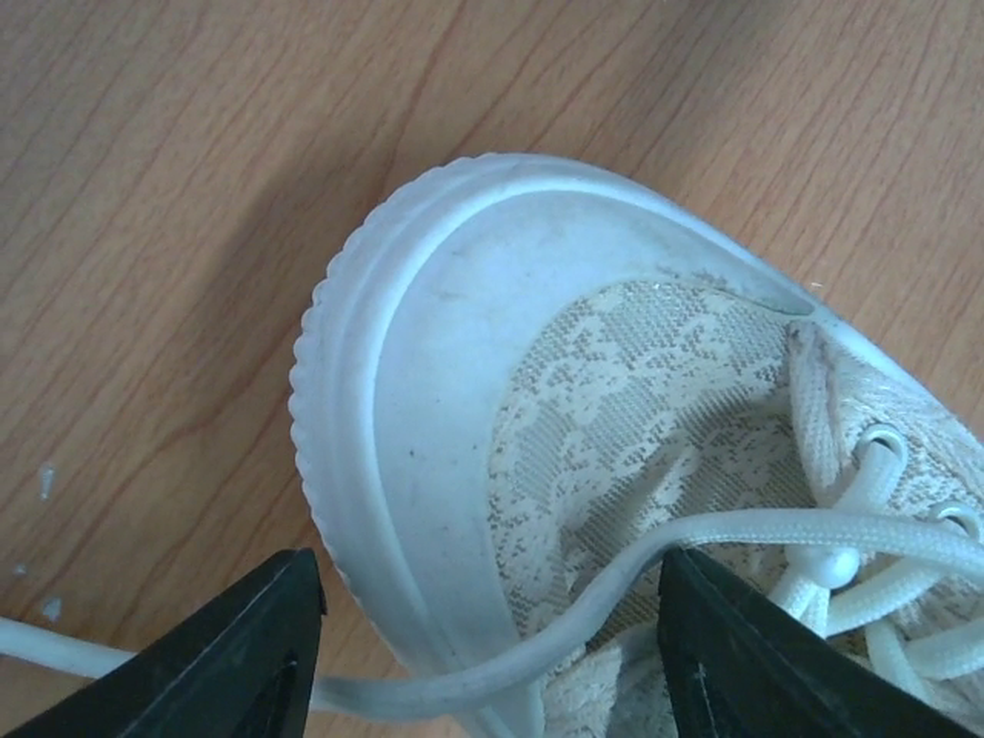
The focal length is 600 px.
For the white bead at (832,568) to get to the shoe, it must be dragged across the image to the left.
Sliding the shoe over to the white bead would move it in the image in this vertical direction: down.
